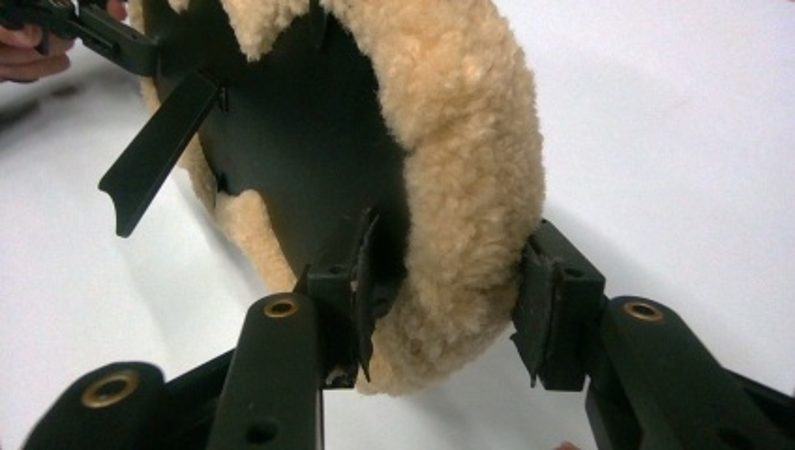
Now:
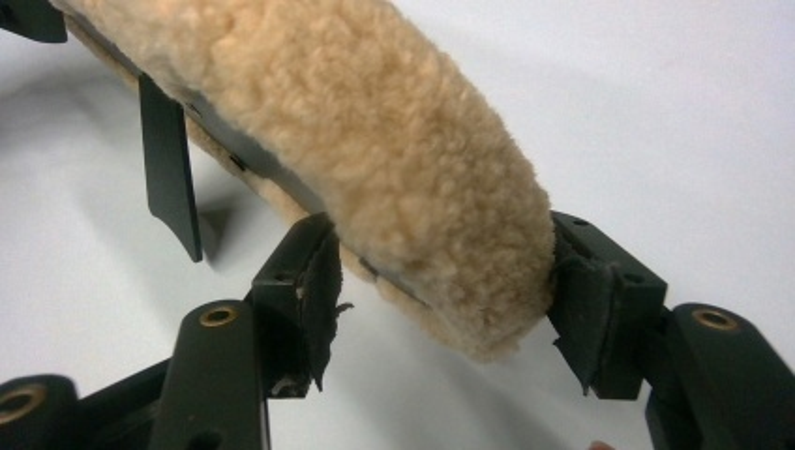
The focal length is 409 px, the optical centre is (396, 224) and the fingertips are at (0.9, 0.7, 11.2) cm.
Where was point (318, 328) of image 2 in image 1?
[364, 321]
